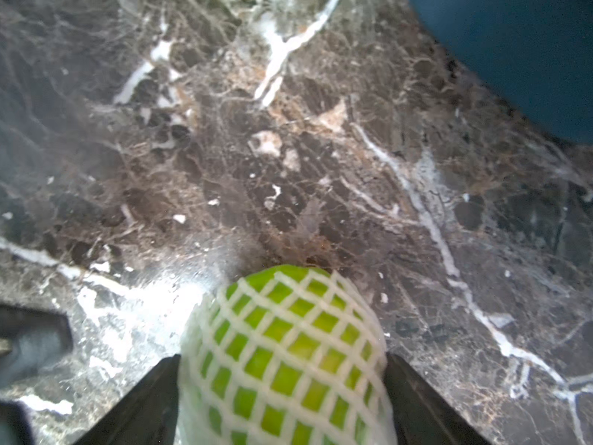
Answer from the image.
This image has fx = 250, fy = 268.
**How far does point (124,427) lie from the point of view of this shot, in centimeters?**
5.8

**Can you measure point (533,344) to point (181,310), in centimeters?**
19.9

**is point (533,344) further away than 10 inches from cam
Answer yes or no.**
no

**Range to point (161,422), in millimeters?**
76

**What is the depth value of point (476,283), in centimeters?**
14.4

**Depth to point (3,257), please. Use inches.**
4.9

